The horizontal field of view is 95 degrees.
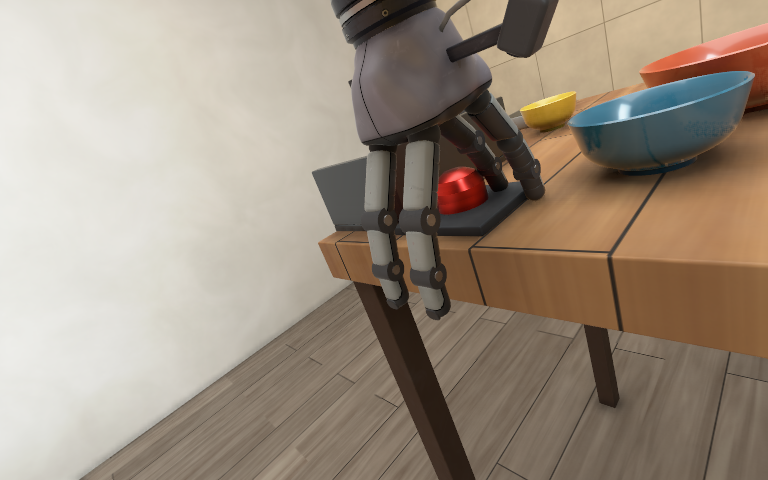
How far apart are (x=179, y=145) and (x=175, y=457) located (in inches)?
53.89

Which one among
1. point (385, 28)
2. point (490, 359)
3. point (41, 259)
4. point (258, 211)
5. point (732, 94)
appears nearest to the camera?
point (385, 28)

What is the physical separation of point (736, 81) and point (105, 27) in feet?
6.857

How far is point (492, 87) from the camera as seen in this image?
6.379 feet

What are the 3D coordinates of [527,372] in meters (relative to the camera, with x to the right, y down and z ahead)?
(0.481, 0.444, 1.187)

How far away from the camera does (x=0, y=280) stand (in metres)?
1.340

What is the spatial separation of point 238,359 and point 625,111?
6.677 ft

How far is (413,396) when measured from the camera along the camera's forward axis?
47.5 centimetres

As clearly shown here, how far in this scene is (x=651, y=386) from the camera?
0.991 m

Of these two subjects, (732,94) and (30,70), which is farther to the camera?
(30,70)

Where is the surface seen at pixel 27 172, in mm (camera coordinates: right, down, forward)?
(-1390, -263, 1380)

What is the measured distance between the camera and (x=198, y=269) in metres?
1.779

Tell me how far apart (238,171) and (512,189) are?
184.0cm

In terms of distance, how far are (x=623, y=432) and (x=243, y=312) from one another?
5.634 ft

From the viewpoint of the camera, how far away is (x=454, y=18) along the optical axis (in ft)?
6.274

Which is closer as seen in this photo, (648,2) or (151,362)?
(648,2)

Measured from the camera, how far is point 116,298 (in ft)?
5.144

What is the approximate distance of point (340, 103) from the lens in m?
2.301

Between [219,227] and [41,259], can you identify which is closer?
[41,259]

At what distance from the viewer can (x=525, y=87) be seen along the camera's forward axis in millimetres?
1825

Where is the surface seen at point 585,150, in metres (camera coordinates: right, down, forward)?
(0.159, -0.071, 0.279)

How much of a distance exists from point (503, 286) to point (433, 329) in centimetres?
139.7

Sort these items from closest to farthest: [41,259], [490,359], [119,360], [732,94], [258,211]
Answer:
[732,94]
[490,359]
[41,259]
[119,360]
[258,211]
